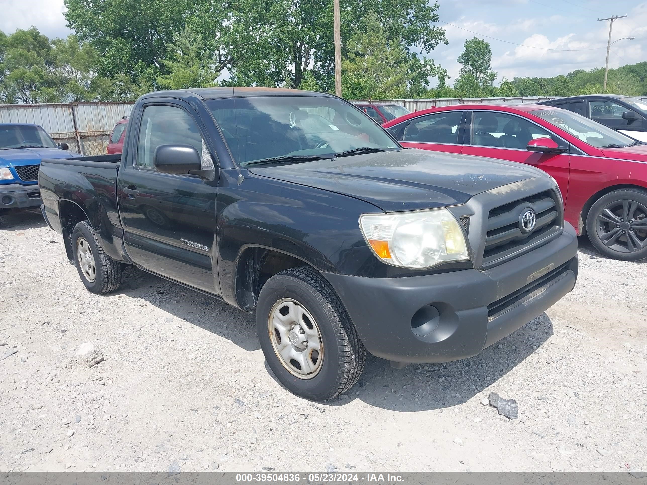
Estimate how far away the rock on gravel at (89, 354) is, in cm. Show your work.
Endpoints: (75, 354), (102, 354)
Actual span ~ 20.2 cm
Span in pixels = 102 - 75 = 27 px
Focal length ~ 530 px
Distance = focal length * actual span / span in pixels = 530 * 20.2 / 27 = 396.5 cm
